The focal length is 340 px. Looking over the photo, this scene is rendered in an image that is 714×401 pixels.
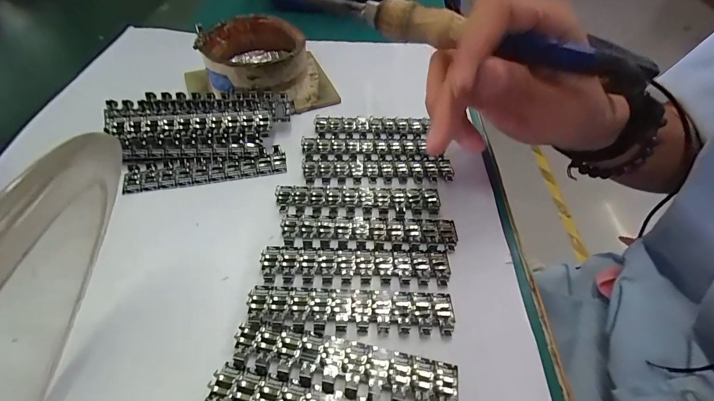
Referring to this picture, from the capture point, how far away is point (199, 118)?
247 millimetres

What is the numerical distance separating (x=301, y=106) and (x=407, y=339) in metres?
0.207

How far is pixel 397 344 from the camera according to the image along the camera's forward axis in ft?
0.583

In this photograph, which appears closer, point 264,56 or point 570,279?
point 264,56

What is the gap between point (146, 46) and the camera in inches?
15.44

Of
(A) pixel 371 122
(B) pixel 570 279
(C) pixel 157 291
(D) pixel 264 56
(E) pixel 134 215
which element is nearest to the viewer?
(C) pixel 157 291

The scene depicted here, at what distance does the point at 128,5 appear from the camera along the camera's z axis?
91.3 centimetres

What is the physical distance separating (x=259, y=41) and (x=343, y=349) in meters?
0.274

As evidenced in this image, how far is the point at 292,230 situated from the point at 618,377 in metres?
0.278

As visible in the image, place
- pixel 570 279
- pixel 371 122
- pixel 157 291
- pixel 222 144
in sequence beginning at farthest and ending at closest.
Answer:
pixel 570 279 → pixel 371 122 → pixel 222 144 → pixel 157 291

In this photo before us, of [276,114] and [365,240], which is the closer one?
[365,240]

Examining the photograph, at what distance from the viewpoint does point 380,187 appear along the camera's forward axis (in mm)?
241

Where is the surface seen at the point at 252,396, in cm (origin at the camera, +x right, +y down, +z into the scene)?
(-4.8, 9.0, 15.6)

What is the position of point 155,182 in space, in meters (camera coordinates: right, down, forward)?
(-0.140, -0.012, 0.234)

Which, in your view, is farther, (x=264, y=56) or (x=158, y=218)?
(x=264, y=56)

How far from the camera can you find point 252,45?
1.025 ft

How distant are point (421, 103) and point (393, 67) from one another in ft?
0.207

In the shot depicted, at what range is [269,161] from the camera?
24.8cm

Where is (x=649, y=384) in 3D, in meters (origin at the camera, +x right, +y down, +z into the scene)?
(0.219, 0.138, 0.254)

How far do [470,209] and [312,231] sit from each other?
0.119 m

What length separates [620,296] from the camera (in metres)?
0.301

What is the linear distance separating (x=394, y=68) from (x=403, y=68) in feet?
0.038

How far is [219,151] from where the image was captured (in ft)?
0.807
